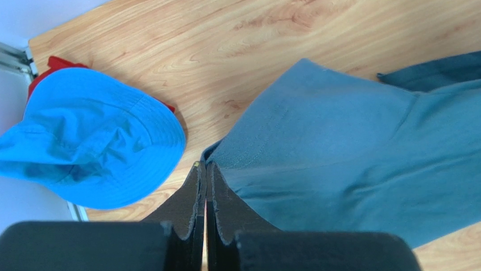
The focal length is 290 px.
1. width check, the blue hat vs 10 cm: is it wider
yep
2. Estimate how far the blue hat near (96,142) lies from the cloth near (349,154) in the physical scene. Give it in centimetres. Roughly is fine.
33 cm
